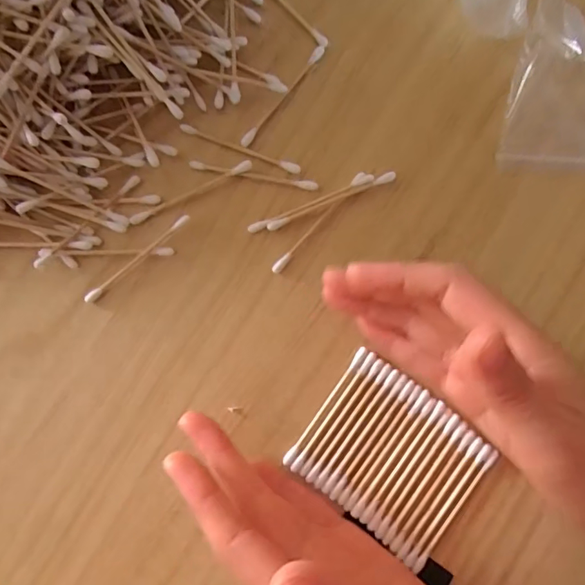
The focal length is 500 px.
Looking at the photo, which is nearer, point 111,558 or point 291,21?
point 111,558

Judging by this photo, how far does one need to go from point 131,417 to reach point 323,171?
166mm

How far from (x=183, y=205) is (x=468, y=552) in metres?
0.229

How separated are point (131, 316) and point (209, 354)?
47 mm

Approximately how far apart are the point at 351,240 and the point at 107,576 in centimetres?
21.4

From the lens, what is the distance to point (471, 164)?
0.269 meters

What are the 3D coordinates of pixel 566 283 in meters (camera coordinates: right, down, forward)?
(0.143, -0.005, 0.259)

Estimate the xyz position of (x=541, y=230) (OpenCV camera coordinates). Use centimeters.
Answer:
(13.1, -3.3, 26.3)

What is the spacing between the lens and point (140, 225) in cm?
27.1

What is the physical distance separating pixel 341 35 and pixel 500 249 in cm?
14.7

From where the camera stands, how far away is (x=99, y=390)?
26.5 centimetres

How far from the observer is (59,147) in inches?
10.71

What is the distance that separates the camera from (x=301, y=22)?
28.0 cm

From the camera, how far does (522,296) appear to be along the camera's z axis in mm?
259

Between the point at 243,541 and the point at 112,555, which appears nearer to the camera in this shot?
the point at 243,541

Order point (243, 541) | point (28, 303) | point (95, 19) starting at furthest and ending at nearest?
1. point (28, 303)
2. point (95, 19)
3. point (243, 541)

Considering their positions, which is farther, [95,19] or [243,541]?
[95,19]

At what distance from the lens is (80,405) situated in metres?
0.264

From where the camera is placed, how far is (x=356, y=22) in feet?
0.915

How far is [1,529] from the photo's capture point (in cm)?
25.9

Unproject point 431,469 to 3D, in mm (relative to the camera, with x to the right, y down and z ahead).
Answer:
(69, 88, 249)

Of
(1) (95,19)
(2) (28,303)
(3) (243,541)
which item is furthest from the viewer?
(2) (28,303)

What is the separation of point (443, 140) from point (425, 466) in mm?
172
